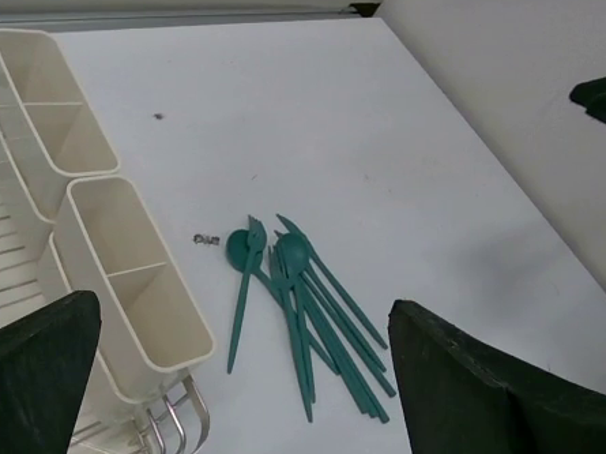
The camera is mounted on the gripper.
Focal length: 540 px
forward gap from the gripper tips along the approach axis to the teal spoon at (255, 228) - 30.0 cm
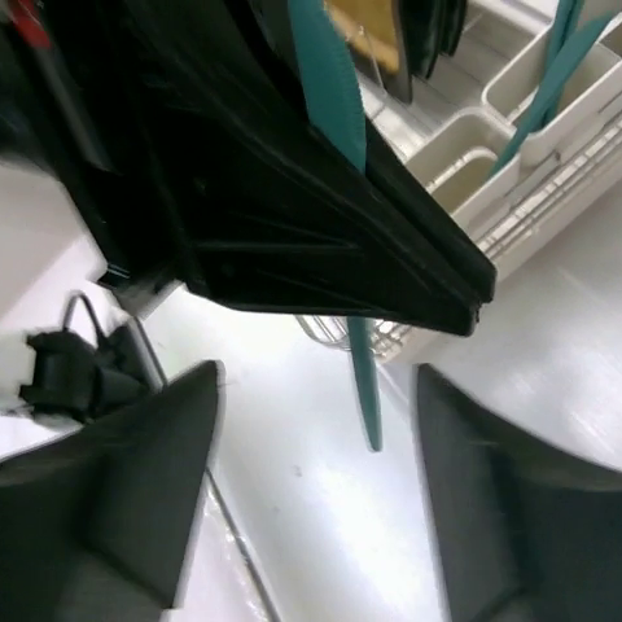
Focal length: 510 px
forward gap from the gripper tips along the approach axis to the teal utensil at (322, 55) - 4.3 cm
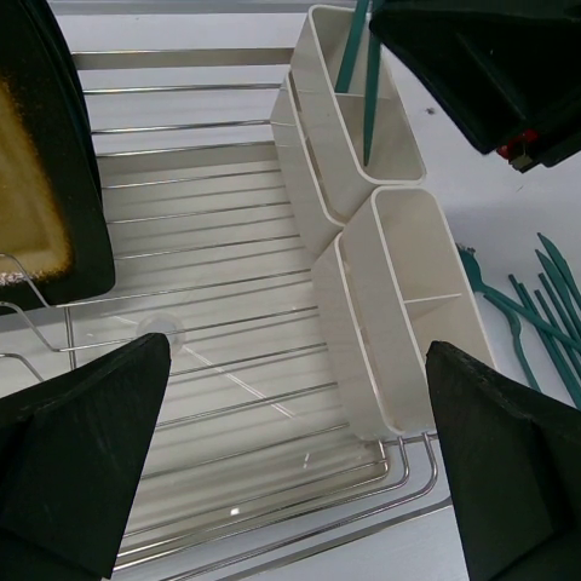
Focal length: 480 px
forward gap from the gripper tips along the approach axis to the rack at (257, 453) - 5.0 cm
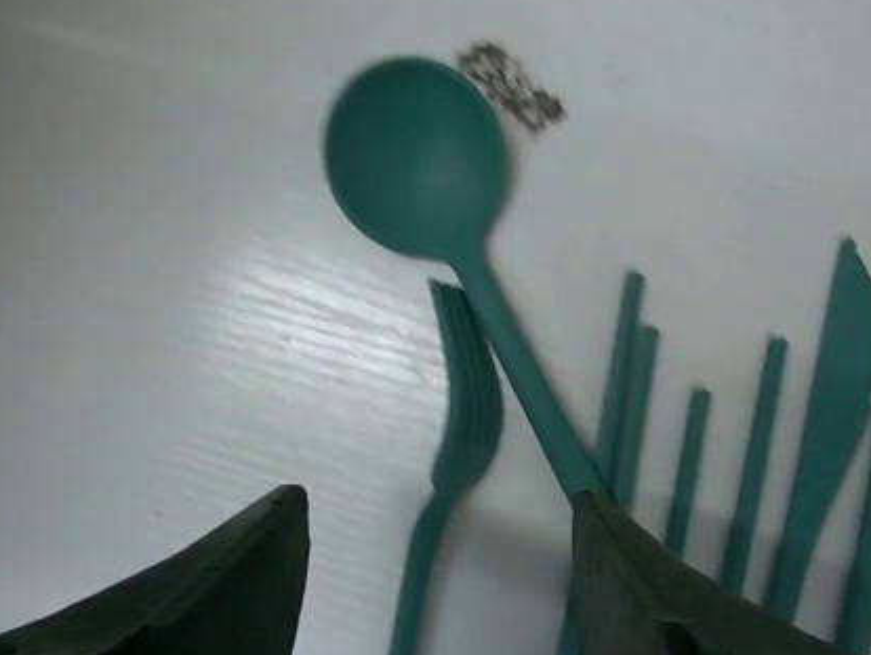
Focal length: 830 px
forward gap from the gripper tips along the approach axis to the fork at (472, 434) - 4.0 cm
